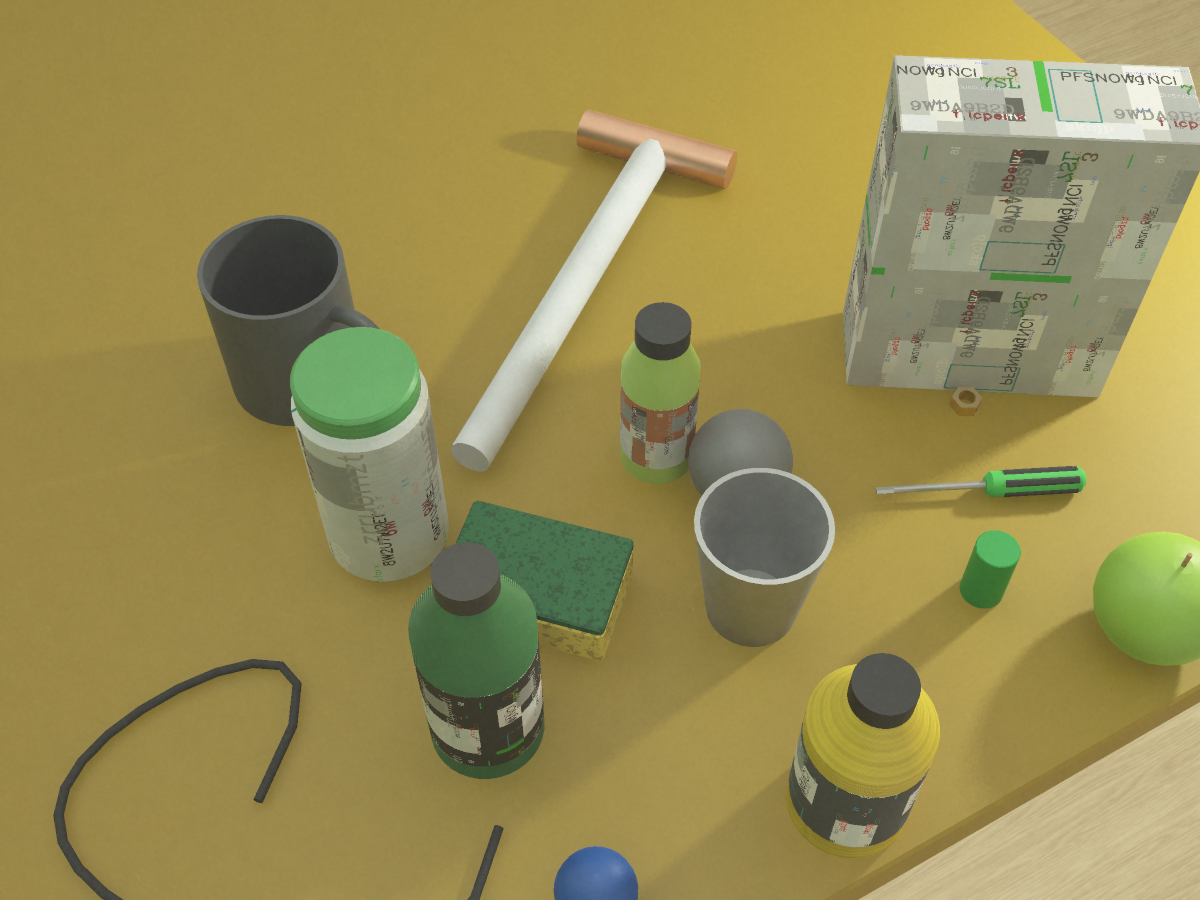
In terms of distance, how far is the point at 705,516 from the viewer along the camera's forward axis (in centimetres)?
72.6

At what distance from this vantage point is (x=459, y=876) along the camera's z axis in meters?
0.685

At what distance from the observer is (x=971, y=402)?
2.828ft

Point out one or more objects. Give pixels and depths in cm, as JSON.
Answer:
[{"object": "bottle", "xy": [478, 664], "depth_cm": 62.8}, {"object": "nut", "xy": [968, 396], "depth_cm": 86.1}]

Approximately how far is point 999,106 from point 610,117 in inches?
13.10

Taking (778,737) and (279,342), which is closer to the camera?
(778,737)

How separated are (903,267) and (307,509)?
36.6cm

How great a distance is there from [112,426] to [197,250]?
0.151m

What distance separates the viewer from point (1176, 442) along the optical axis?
844 millimetres

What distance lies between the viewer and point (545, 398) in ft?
2.838

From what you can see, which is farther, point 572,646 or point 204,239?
point 204,239

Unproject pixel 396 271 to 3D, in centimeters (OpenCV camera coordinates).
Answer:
(-13.4, -11.8, 93.0)

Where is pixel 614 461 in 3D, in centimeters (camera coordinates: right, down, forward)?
(0.9, 0.7, 83.6)

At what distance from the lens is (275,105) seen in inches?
40.60

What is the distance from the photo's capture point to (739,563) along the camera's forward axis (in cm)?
78.1

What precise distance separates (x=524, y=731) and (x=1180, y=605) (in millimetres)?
334

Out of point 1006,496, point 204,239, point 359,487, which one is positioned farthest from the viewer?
point 204,239

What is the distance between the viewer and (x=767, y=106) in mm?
1029
